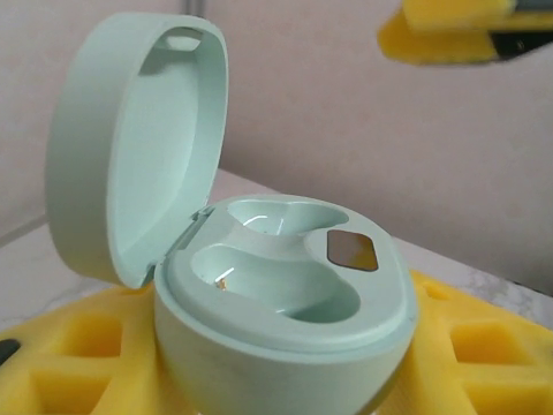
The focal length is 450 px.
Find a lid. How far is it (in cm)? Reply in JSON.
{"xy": [139, 113], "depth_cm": 7.6}
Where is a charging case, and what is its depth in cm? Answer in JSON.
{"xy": [303, 349], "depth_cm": 5.2}
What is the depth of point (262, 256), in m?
0.072
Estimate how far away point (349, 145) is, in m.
0.781
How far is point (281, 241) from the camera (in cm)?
7.8
